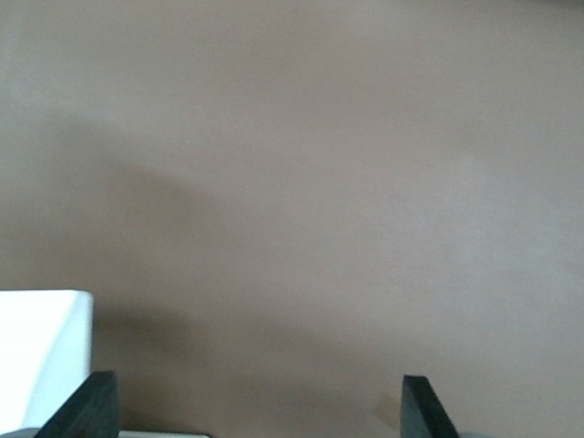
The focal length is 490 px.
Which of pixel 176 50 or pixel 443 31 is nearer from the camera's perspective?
pixel 443 31

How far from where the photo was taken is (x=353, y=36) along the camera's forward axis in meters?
0.51

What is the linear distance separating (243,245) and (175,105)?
0.18m

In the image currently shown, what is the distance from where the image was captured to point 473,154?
0.46 m

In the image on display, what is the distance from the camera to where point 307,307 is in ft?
1.58

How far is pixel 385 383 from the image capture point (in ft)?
1.50

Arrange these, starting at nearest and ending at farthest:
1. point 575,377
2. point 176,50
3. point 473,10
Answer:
point 575,377, point 473,10, point 176,50

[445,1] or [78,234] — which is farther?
[78,234]

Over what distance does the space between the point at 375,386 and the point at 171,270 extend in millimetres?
240

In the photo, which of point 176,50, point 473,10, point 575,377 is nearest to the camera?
point 575,377

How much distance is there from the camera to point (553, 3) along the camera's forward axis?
0.46 meters

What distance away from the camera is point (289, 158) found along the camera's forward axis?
505 millimetres

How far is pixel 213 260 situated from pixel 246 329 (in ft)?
0.26

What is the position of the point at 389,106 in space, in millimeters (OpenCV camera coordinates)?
(99, -113, 487)

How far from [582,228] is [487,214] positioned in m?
0.08

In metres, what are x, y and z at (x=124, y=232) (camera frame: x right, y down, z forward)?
(-0.187, 0.014, 0.541)

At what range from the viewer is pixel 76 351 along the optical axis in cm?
30.4

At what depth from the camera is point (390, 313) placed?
46.3 centimetres

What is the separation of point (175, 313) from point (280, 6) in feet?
1.16

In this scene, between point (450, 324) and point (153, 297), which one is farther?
point (153, 297)

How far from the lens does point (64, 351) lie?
30.0 cm

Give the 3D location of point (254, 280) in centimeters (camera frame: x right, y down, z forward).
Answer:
(-3.8, 6.3, 49.8)

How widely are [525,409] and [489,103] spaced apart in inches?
11.17
